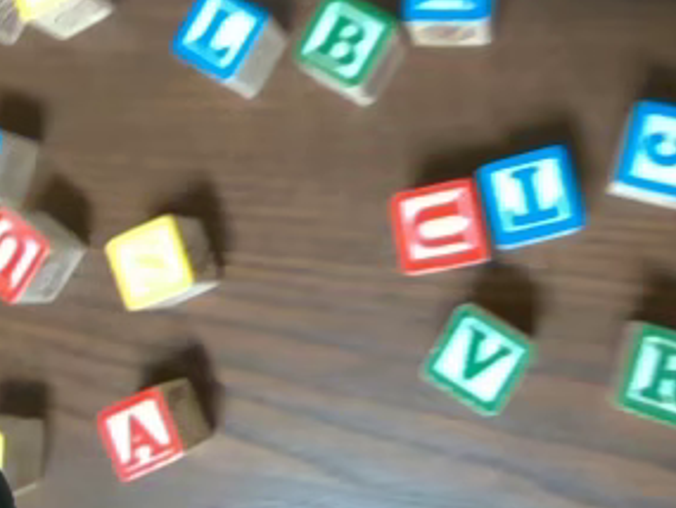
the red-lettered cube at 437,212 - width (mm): 32
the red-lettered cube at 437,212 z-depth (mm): 279
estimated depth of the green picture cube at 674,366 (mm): 257
